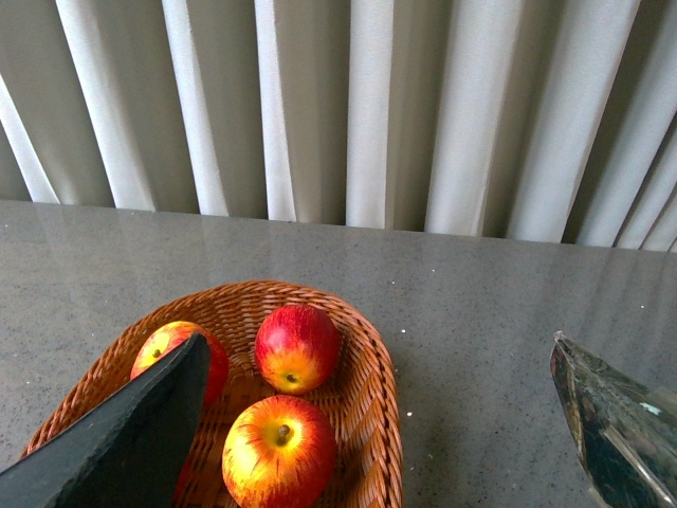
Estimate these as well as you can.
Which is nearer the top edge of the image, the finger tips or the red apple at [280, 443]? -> the finger tips
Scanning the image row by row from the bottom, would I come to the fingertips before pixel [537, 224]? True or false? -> true
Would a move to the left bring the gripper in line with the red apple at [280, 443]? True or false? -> true
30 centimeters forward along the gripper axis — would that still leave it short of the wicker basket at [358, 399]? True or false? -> false
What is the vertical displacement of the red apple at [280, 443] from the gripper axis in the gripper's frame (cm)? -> down 15.5 centimeters
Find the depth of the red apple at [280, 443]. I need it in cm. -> roughly 25.5 centimeters
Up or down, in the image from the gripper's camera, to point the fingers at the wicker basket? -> down
